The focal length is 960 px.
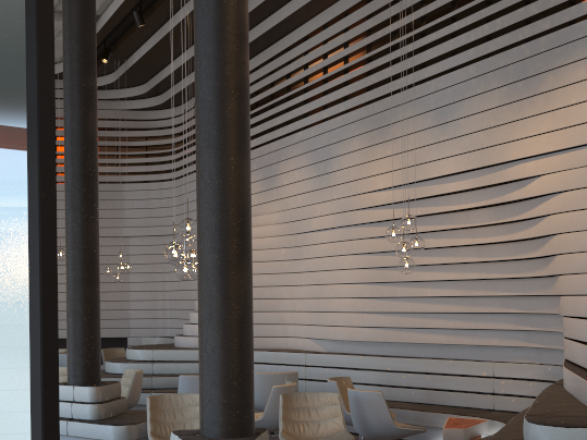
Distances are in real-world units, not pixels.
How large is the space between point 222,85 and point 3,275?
4819 mm

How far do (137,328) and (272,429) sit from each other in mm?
9561

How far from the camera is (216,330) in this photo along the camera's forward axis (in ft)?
20.7

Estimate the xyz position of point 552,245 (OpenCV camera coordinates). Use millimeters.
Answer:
(2297, 239, 8804)

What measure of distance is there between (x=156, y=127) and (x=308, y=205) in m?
6.81

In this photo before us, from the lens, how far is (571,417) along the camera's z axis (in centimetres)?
569

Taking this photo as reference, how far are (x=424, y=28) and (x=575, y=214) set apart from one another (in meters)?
3.19

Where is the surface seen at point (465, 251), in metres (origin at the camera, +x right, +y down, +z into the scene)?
(1.82, 0.34, 10.45)

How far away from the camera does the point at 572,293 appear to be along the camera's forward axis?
8.30 metres

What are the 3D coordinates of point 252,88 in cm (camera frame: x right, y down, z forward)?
(-66, -205, 1529)

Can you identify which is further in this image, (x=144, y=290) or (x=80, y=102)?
(x=144, y=290)

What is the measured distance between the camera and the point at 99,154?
18.7 meters

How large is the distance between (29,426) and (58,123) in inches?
691

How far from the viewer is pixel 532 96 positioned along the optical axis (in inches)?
356

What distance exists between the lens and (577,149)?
8468mm

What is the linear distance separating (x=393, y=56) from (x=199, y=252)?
5.47 meters

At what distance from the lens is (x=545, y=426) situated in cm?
543

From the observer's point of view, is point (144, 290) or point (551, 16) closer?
point (551, 16)

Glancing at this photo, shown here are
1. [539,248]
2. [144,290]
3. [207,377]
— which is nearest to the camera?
[207,377]

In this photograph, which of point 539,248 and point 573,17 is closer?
point 573,17

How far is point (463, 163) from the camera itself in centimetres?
991

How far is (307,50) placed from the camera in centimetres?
1357

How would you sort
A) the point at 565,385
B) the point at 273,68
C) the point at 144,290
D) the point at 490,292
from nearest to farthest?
the point at 565,385, the point at 490,292, the point at 273,68, the point at 144,290
